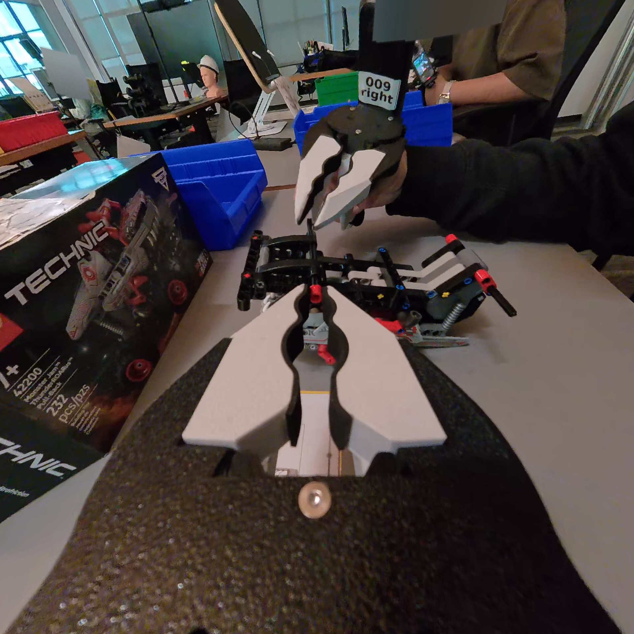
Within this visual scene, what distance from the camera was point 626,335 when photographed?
21.4 centimetres

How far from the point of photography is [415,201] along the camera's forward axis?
0.319m

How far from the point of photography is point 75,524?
0.171m

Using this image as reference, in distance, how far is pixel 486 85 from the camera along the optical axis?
749 mm

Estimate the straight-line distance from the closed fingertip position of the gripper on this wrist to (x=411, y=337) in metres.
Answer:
0.093

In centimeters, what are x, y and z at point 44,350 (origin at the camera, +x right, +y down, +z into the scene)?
(-16.8, 2.1, 16.4)

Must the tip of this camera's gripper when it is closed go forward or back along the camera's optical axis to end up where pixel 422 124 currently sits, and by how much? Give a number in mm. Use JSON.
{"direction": "forward", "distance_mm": 325}

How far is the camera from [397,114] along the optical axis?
10.51 inches

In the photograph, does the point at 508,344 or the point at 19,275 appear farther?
the point at 508,344

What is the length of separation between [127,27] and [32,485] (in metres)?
7.672

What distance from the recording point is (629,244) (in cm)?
27.5

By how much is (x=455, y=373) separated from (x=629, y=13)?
4.175 meters

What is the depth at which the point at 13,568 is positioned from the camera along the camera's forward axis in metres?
0.159

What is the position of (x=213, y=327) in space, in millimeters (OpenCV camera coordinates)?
(-112, 11, 288)

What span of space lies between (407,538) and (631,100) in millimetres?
4110

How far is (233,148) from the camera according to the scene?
477mm

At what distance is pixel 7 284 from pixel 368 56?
0.309 m

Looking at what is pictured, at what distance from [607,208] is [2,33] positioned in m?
7.884

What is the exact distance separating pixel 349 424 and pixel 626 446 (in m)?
0.208

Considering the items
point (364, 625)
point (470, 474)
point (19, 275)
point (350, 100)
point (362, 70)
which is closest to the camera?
point (364, 625)

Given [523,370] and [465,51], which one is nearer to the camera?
[523,370]

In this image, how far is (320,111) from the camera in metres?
0.635

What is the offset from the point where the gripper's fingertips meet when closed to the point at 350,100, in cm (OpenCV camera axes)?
(16.1, -102.0, 111.6)

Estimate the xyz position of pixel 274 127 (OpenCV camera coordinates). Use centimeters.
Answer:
(-17.0, -75.9, 106.4)

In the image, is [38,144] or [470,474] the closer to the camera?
[470,474]

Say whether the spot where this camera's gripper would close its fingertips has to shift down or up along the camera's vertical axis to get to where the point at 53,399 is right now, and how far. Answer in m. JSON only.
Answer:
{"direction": "down", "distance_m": 0.066}

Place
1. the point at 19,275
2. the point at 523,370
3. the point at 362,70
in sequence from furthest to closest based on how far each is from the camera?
1. the point at 362,70
2. the point at 523,370
3. the point at 19,275
